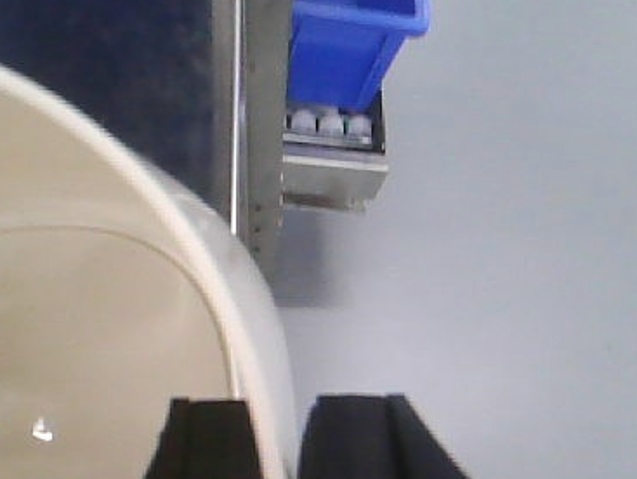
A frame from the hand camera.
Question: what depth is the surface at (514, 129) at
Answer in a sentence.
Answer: The camera is separated from the surface at (514, 129) by 134.9 cm.

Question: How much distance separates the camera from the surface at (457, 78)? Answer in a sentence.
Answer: In camera coordinates, the surface at (457, 78) has a depth of 138.8 cm.

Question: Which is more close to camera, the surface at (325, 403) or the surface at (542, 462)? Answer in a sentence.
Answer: Comparing the surface at (325, 403) with the surface at (542, 462), the nearer to the camera is the surface at (325, 403).

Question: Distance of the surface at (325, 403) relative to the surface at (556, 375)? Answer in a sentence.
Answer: The Euclidean distance from the surface at (556, 375) to the surface at (325, 403) measures 112.4 cm.

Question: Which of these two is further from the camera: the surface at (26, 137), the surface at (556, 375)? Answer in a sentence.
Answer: Out of the surface at (26, 137) and the surface at (556, 375), the one further from the camera is the surface at (556, 375).

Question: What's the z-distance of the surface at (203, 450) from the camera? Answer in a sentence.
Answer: In this image, the depth of the surface at (203, 450) is roughly 10.0 cm.

